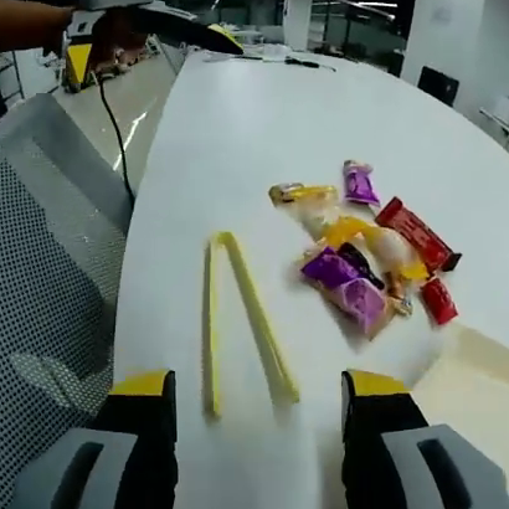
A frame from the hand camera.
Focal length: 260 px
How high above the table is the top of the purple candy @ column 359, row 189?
1.8 centimetres.

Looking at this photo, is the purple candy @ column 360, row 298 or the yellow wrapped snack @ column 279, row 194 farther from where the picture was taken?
The yellow wrapped snack.

